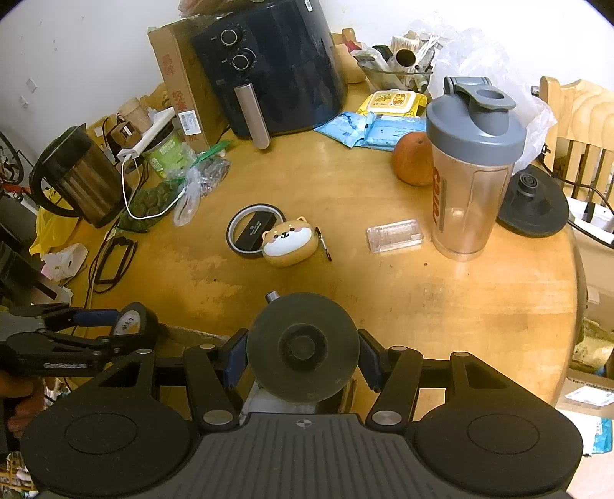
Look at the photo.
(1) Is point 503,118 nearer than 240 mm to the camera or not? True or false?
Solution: true
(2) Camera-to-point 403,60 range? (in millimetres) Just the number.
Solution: 343
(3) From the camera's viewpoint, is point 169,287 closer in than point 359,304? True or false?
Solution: false
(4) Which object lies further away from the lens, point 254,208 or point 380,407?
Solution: point 254,208
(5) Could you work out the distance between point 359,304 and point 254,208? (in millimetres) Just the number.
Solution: 215
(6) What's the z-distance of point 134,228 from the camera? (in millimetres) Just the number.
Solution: 521
